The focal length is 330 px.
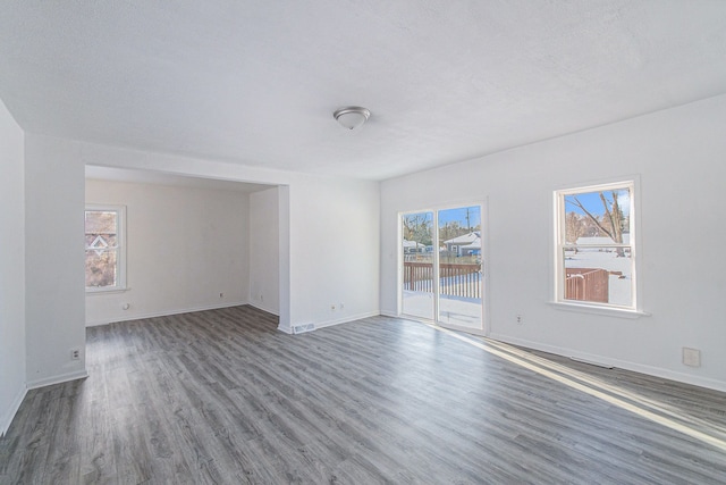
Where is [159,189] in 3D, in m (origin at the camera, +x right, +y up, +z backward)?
(-4.12, 1.08, -6.66)

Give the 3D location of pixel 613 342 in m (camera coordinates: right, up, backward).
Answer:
(2.70, -1.08, -3.55)

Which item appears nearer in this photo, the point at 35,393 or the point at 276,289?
the point at 35,393

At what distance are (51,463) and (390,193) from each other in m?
5.43

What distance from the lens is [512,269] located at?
4434mm

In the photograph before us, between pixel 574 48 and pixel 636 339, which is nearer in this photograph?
pixel 574 48

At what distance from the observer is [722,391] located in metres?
2.91

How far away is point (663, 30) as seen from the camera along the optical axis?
195 cm

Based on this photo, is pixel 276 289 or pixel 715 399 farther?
pixel 276 289

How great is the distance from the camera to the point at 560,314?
13.0 ft

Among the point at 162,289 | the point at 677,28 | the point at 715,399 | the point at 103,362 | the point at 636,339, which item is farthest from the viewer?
the point at 162,289

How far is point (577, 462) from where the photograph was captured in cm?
206

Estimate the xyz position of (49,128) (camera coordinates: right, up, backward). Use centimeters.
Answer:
(-314, 114, -329)

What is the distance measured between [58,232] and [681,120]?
6.36 m

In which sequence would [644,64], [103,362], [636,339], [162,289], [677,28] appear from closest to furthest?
1. [677,28]
2. [644,64]
3. [636,339]
4. [103,362]
5. [162,289]

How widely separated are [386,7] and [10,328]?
379cm

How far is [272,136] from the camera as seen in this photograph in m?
3.65

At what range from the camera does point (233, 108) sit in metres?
2.89

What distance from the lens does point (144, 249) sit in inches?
256

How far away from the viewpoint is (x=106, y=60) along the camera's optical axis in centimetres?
211

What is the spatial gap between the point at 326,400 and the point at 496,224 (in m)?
3.23

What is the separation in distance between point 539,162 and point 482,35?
2.67 m

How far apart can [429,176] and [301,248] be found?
247 centimetres
